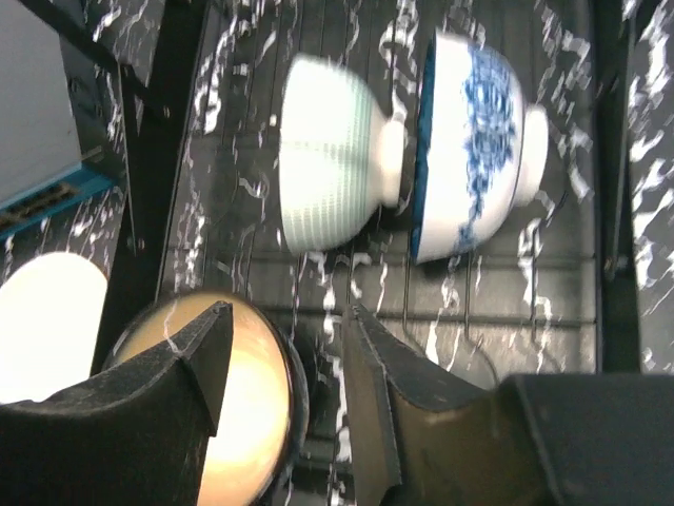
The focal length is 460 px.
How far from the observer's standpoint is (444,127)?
19.3cm

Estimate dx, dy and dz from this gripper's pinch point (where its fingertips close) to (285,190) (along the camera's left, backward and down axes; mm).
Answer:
(8, -72, -49)

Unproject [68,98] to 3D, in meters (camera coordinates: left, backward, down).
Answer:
(0.218, -0.356, -0.125)

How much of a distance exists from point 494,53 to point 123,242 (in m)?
0.283

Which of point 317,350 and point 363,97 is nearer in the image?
point 363,97

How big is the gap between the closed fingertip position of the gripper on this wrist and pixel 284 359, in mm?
75

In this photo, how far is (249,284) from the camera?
0.330 m

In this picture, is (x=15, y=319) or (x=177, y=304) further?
(x=15, y=319)

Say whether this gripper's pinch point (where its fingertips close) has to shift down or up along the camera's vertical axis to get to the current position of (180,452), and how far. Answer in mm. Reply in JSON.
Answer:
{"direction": "down", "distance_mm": 20}

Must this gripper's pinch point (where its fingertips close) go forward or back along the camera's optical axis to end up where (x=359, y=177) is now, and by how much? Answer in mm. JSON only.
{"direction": "forward", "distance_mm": 83}

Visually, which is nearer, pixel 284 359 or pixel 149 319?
pixel 284 359

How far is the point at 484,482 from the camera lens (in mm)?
41

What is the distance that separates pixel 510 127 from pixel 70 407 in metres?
0.195

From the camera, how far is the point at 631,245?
0.708ft

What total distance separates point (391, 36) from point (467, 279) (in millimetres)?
193

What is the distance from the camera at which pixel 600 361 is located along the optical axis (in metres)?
0.269

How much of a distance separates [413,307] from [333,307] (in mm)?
53

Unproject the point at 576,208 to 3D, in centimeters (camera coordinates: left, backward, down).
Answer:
(-14.7, -29.1, -2.8)

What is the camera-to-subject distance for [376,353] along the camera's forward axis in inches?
3.83

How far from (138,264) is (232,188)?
0.096 metres

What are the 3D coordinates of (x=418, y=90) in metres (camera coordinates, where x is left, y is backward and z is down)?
(-0.058, -0.334, -0.117)

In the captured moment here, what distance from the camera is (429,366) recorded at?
0.092 meters

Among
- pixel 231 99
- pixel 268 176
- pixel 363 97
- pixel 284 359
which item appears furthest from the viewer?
pixel 231 99

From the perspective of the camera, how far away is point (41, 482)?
0.047m

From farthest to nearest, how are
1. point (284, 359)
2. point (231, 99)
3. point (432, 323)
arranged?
point (231, 99)
point (432, 323)
point (284, 359)

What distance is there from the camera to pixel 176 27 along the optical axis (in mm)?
327

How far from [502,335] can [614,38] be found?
0.172 meters
